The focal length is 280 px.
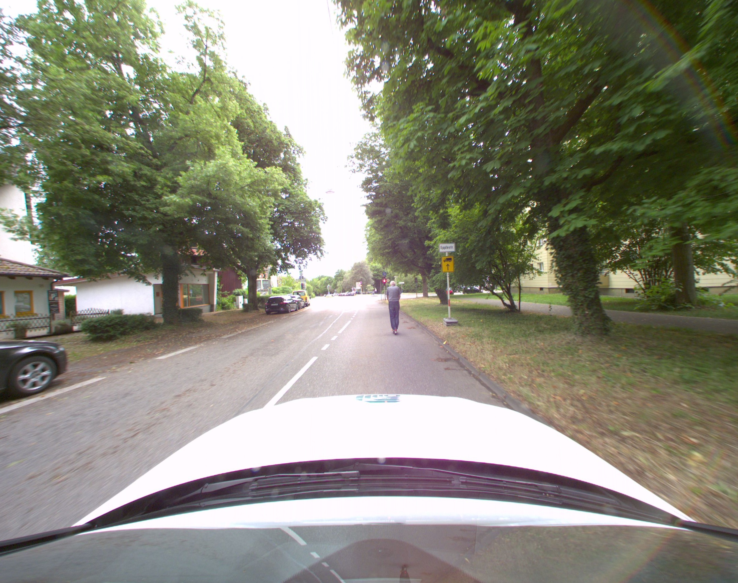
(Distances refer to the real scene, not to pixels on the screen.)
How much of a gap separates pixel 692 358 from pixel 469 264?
345 inches

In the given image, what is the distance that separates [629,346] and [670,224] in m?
2.60

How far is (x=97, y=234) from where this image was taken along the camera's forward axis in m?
10.8

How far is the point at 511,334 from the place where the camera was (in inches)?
286

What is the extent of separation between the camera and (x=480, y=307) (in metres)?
16.9

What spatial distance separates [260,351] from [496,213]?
22.0 ft

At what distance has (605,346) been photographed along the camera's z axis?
5.09 m

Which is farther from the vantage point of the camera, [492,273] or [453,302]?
[453,302]

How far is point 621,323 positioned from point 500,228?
20.0 ft

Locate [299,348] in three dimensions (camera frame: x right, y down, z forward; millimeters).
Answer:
(-1989, 1553, 7356)

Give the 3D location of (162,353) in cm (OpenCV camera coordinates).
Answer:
(-576, 170, 752)

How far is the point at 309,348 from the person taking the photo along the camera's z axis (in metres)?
7.55

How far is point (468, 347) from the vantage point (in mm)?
6277

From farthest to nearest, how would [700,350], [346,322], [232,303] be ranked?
[232,303], [346,322], [700,350]

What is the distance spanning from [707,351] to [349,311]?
18.6 metres

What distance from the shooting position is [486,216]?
238 inches

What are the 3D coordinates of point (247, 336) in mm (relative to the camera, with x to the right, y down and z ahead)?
(-4609, 1692, 10042)

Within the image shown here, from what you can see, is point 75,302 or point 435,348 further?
point 75,302

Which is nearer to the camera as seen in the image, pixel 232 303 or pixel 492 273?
pixel 492 273

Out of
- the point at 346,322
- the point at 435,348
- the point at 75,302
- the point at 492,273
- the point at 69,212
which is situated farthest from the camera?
the point at 75,302

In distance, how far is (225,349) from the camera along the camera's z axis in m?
7.65

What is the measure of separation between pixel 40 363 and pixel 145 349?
4107 mm

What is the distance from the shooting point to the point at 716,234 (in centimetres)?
282
